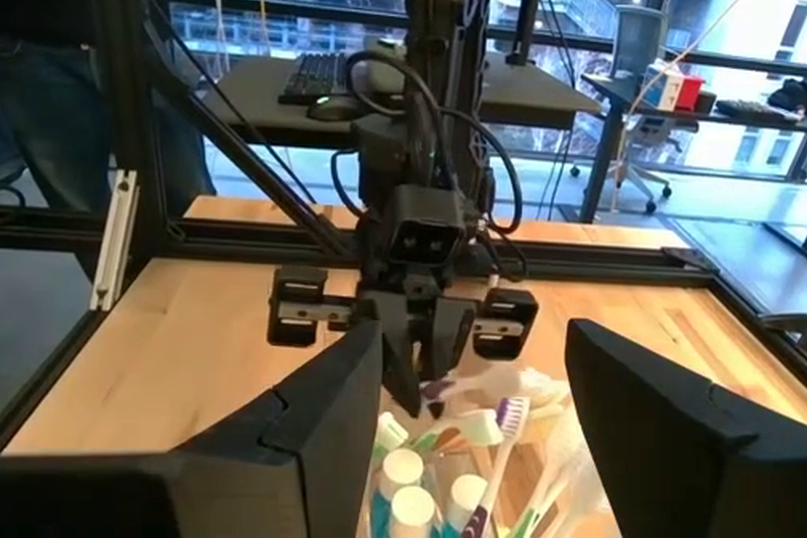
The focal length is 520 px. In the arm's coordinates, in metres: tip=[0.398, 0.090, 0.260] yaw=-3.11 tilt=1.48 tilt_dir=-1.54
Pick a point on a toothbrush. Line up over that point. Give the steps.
Toothbrush: at (513, 409)
Going straight down, the gripper lands: below the picture
Offset right in the picture ≈ 0.036 m
Offset up in the picture ≈ 0.104 m
Picture right, in the arm's axes = (cos(yaw), sin(yaw)) = (cos(-3.11), sin(-3.11)) = (-1.000, -0.032)
Picture up, in the arm's axes = (-sin(yaw), cos(yaw)) = (0.032, -1.000)
Move = offset right × picture right + offset up × picture up = 0.036 × (-1.000, -0.032) + 0.104 × (0.032, -1.000) = (-0.033, -0.105) m
Target = tip + move = (0.398, 0.090) + (-0.033, -0.105) = (0.365, -0.015) m
Length of the move = √((-0.033)² + (-0.105)²) = 0.110 m
Lined up already (within 0.02 m)? 0.110 ≥ 0.02, so no
